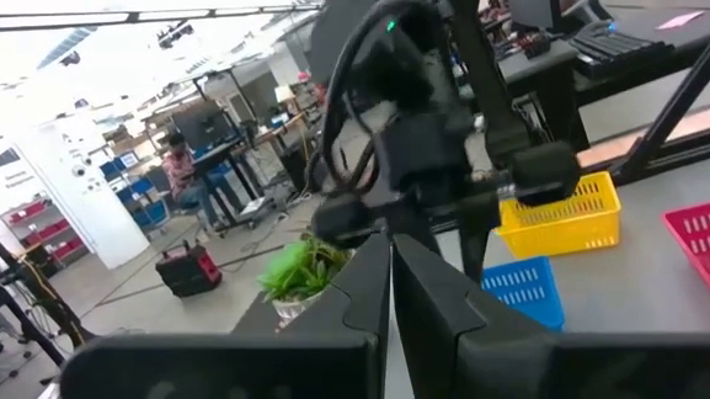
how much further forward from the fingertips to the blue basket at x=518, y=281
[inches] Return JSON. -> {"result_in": 12.4}
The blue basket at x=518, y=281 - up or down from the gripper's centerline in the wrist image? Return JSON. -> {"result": "down"}
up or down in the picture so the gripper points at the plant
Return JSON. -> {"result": "down"}
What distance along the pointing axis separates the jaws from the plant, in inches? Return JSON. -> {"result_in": 13.6}
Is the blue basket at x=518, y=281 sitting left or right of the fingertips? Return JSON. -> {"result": "right"}
